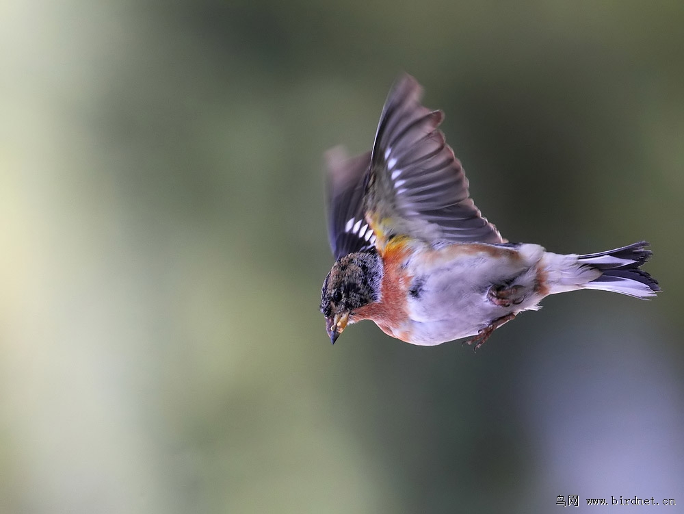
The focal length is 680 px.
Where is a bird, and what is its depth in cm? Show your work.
Location: (438, 241)
Opposite edges: (328, 191), (646, 298)
Span in pixels = sqrt((646 - 328)^2 + (298 - 191)^2) = 336 px
Actual span ≈ 14.3 cm
Depth = focal length * actual span / span in pixels = 680 * 14.3 / 336 = 28.9 cm
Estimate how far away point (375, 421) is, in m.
0.399
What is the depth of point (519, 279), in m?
0.284
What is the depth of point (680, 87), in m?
0.393
